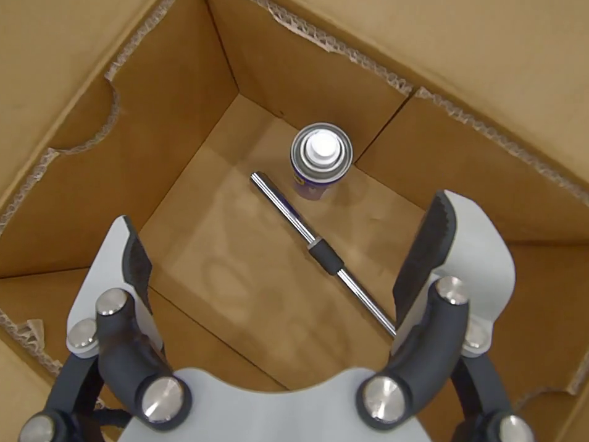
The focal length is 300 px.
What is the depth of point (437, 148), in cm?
18.8
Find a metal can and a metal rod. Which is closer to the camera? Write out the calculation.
Metal can: at (320, 152), depth ≈ 19.7 cm
Metal rod: at (265, 186), depth ≈ 29.2 cm
Compare the depths: 19.7 < 29.2
Closer: metal can
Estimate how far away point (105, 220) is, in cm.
23.8
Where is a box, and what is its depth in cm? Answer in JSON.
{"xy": [491, 27], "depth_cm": 13.2}
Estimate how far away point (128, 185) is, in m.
0.239
